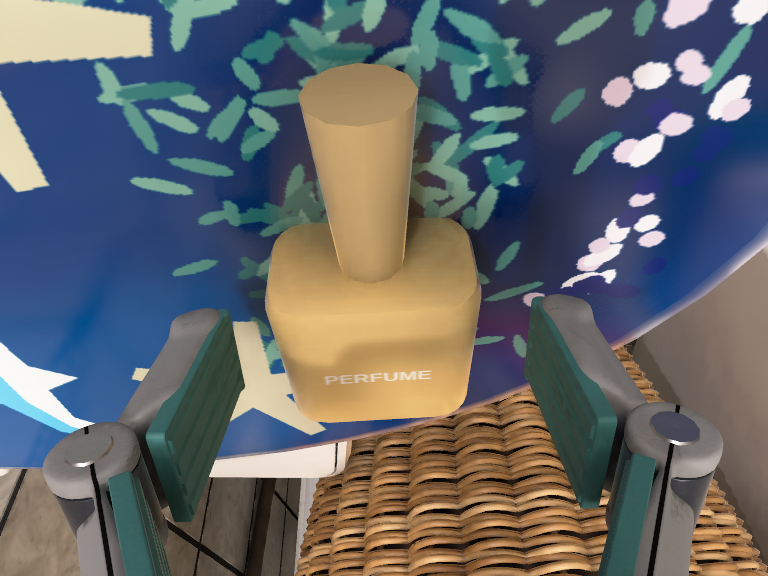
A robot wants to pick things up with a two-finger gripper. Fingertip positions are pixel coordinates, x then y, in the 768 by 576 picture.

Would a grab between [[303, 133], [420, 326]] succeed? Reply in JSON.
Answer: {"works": false, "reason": "too_narrow"}

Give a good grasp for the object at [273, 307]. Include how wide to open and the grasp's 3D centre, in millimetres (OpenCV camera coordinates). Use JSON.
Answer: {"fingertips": [[229, 253], [517, 241]], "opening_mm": 74, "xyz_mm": [-3, -10, 141]}

